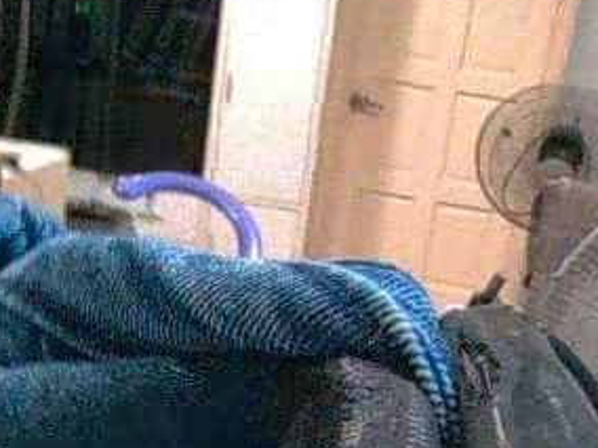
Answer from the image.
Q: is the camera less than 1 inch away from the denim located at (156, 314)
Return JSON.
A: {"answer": false}
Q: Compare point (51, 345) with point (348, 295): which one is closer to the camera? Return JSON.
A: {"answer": "point (348, 295)"}
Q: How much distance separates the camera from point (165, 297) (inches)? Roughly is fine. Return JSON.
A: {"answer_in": 4}
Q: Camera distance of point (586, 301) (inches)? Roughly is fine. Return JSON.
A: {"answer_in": 24}
